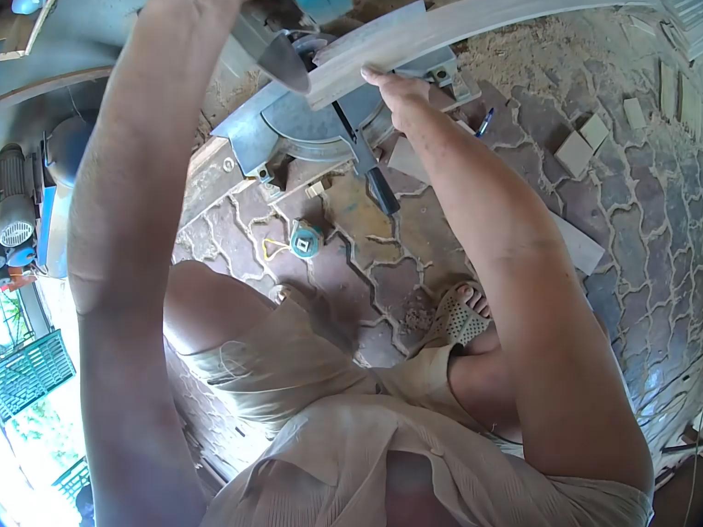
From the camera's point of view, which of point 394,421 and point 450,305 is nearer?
point 394,421

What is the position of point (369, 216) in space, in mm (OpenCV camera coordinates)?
(37, -99, 590)

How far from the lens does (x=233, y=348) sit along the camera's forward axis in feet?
1.06

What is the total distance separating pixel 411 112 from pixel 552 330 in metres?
0.30

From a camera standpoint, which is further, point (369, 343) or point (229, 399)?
point (369, 343)

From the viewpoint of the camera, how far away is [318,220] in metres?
0.62

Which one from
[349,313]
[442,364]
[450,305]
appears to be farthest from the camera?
[349,313]

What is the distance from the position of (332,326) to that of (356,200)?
1.029 ft

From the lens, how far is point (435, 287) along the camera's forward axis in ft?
1.97

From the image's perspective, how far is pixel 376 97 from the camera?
0.41m

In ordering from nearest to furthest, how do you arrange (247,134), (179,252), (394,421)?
(394,421)
(247,134)
(179,252)

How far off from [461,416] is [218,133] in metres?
0.60

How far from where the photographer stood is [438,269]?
1.922 ft

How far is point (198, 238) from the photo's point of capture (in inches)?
29.41

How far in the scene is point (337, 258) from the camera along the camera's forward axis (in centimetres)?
63.2

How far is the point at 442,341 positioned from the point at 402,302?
0.13 m

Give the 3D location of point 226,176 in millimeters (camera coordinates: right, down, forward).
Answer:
(-261, -179, 534)

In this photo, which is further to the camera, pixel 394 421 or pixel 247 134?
pixel 247 134

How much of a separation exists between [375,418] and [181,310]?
256mm

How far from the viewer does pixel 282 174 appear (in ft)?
1.91

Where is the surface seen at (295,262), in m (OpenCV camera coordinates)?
(-0.132, -0.002, 0.665)

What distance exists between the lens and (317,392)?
398mm

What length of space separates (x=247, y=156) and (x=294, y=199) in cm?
15.5
